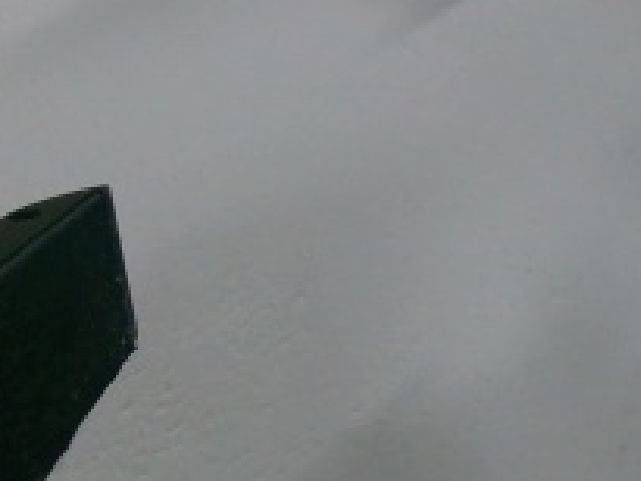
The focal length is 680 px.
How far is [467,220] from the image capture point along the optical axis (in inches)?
7.02

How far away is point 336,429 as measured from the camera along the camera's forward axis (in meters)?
0.152

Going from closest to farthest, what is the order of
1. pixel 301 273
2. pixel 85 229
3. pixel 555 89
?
1. pixel 85 229
2. pixel 301 273
3. pixel 555 89

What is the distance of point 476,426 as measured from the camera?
0.484ft

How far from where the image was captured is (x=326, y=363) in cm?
16.1

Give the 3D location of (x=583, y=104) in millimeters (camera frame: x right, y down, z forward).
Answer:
(80, -41, 196)

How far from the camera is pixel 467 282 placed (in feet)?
0.551

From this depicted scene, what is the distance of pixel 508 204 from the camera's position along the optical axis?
17.9 centimetres

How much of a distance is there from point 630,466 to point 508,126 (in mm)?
101

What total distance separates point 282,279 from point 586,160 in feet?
0.297

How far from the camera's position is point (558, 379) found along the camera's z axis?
15.0 centimetres

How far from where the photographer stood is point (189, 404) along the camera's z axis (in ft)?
0.527

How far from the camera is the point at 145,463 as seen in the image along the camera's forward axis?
155 millimetres

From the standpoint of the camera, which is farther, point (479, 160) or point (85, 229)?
point (479, 160)

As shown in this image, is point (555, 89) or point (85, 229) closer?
point (85, 229)

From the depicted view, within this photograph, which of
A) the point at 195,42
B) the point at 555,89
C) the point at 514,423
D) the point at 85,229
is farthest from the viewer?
the point at 195,42

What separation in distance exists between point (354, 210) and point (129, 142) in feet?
0.240

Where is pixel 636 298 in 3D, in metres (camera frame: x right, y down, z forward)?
(0.078, 0.014, 0.158)

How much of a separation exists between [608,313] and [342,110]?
0.098 meters

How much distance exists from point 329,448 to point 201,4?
0.165 meters

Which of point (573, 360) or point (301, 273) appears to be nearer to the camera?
point (573, 360)

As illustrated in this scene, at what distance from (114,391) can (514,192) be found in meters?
0.112

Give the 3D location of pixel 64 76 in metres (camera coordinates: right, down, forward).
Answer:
(-0.081, -0.053, 0.231)
